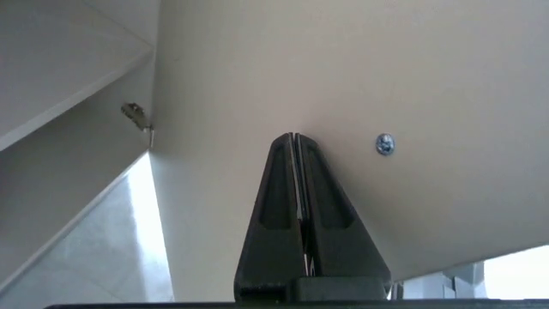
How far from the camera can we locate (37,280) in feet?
1.76

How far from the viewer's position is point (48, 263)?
561 mm

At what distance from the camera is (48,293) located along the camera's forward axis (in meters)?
0.53

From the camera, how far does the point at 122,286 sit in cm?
61.2
